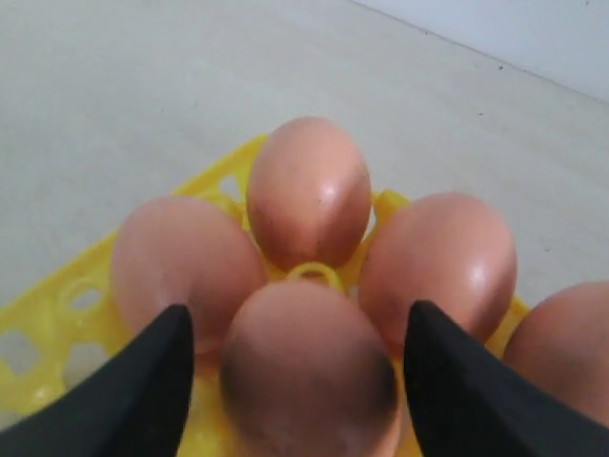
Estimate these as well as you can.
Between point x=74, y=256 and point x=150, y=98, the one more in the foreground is point x=74, y=256.
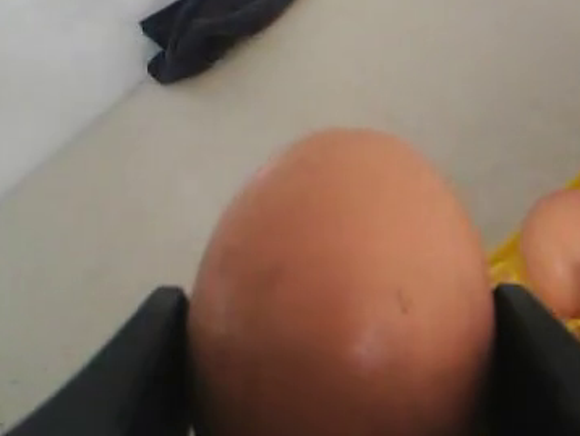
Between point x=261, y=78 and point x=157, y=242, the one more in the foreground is point x=157, y=242.
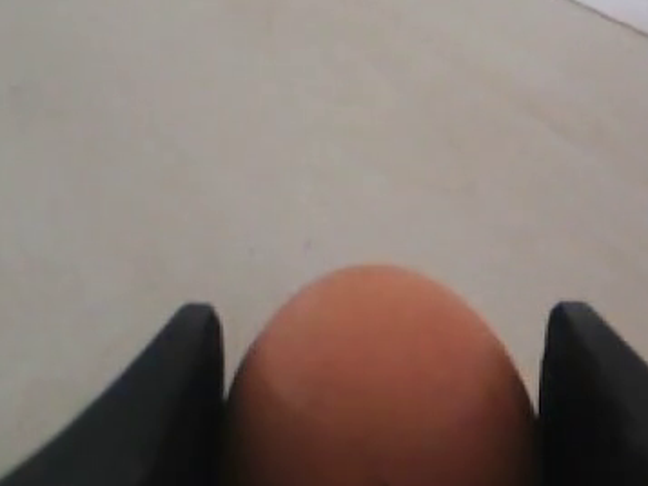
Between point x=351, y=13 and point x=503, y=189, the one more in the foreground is point x=503, y=189.
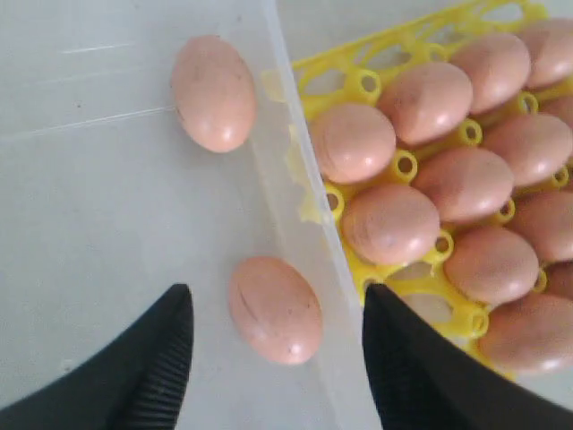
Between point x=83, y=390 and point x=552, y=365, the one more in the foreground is point x=83, y=390.
